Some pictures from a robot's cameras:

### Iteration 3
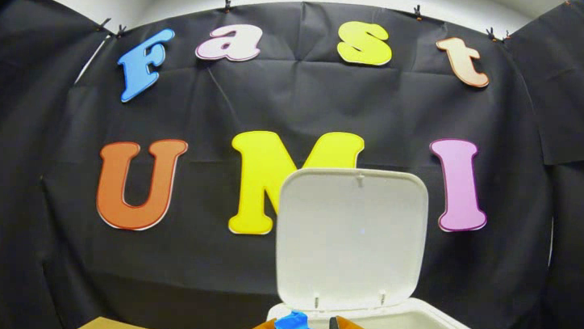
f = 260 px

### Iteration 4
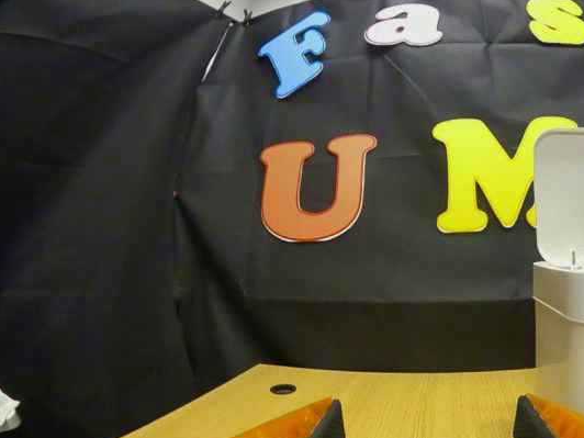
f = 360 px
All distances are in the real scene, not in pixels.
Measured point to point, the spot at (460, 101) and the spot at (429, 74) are 11.6 cm apart.
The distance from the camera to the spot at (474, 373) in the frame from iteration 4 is 54.4 cm.
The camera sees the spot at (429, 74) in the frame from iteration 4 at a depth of 75.8 cm.
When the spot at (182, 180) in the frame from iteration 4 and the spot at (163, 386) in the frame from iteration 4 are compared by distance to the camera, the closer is the spot at (163, 386) in the frame from iteration 4.
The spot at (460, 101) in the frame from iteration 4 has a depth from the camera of 71.7 cm.
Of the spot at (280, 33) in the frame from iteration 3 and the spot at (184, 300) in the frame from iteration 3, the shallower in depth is the spot at (184, 300) in the frame from iteration 3.
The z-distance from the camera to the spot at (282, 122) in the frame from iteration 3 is 68.3 cm.
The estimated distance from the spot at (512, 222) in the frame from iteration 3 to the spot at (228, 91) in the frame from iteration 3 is 92.8 cm.
